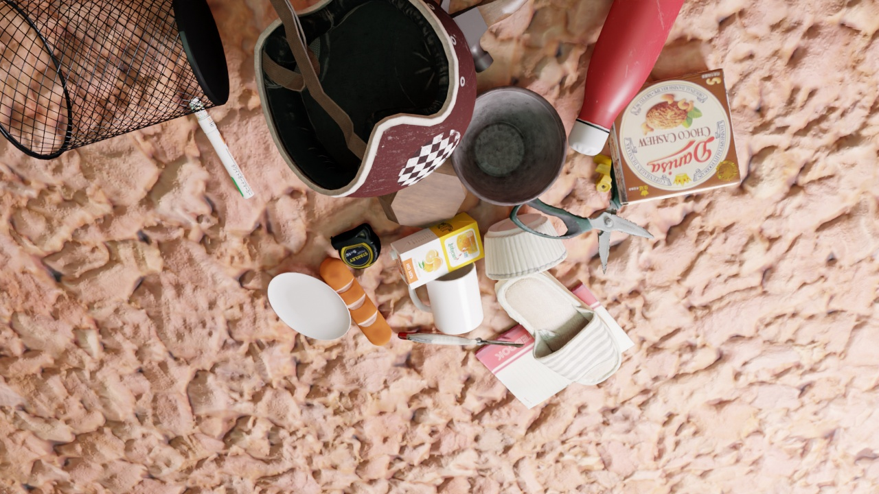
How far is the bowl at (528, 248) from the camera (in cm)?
86.2
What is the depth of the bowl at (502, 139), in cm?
79.9
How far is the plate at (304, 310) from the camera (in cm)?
93.6
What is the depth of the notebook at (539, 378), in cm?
100.5
